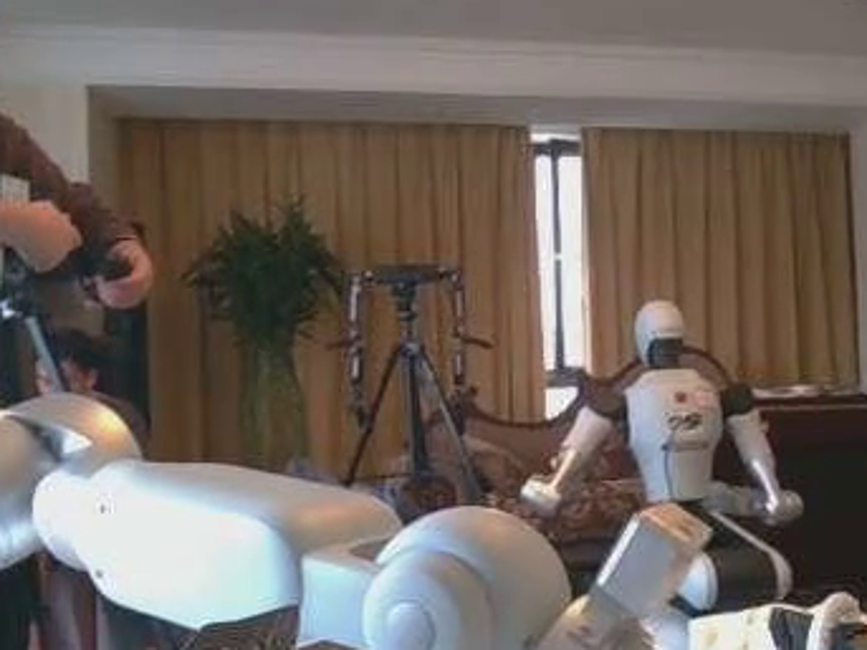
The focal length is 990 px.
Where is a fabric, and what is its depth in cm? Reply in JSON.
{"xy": [711, 221], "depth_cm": 550.6}
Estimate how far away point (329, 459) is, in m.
4.891
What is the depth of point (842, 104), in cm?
508.6
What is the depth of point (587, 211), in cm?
540.6
